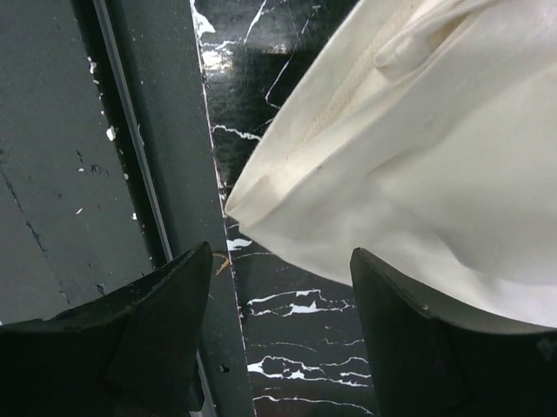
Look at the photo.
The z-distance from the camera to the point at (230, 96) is 14cm.
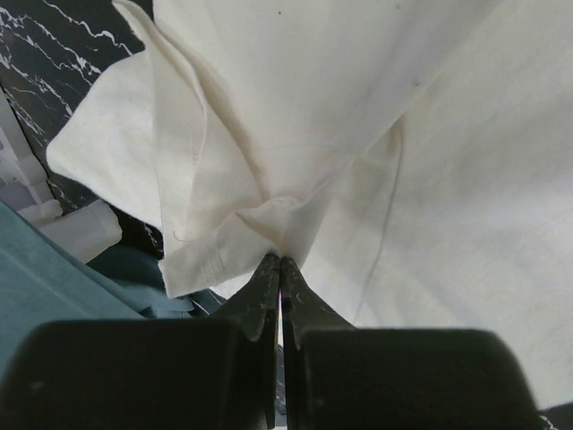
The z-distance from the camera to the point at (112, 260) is 36cm.
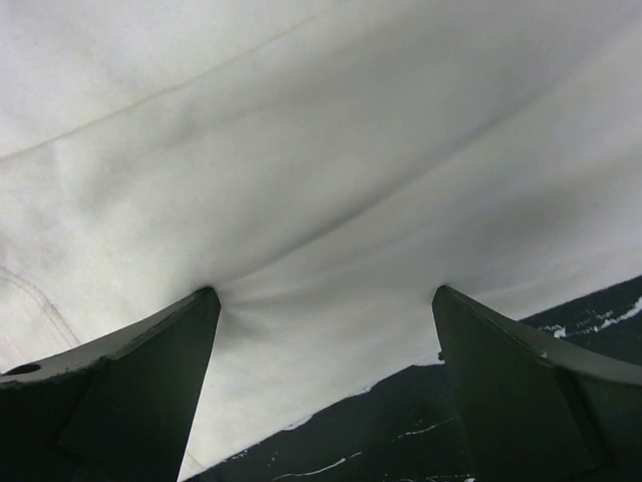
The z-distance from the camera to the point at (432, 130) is 12cm.
